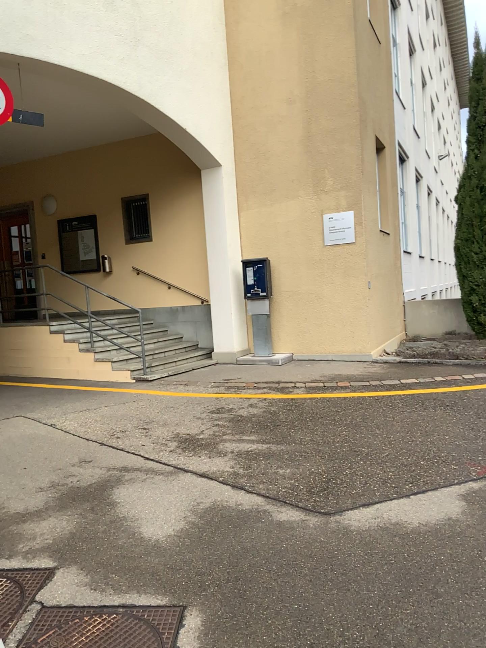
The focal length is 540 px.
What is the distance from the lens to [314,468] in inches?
162

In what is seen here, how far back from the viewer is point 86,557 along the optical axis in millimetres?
2984

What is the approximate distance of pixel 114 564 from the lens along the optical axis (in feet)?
9.47

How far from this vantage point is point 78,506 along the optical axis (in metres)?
3.64

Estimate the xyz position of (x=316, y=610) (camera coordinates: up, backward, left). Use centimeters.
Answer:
(-132, -243, -34)

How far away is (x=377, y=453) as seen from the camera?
433cm

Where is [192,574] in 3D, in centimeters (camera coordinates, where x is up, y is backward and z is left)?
(-132, -275, 25)

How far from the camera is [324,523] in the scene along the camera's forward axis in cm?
325

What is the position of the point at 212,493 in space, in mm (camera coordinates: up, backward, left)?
(-1232, -3754, 204)

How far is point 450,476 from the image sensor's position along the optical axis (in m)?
3.84

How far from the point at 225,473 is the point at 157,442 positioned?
97 cm

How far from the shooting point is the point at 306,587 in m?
2.60

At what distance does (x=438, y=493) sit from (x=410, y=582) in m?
1.12

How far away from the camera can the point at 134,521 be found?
338 cm
